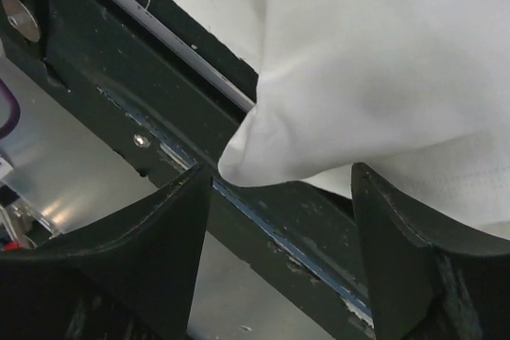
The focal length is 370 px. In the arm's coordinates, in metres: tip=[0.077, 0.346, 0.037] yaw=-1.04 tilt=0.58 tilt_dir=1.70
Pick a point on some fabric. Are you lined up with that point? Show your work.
Fabric: at (428, 58)
Spot straight below the gripper: (280, 170)
Error right in the image ≈ 0.042 m
Error up in the image ≈ 0.050 m
Image right, in the arm's axes = (cos(yaw), sin(yaw)) = (cos(-1.04), sin(-1.04)) = (0.506, -0.862)
Image up, in the arm's axes = (-sin(yaw), cos(yaw)) = (0.862, 0.506)
Move = error right × image right + error up × image up = 0.042 × (0.506, -0.862) + 0.050 × (0.862, 0.506) = (0.064, -0.011) m
Target = tip + move = (0.077, 0.346) + (0.064, -0.011) = (0.141, 0.335) m
Length of the move = √(0.064² + (-0.011)²) = 0.065 m
Lined up (within 0.02 m)? 0.065 ≥ 0.02, so no
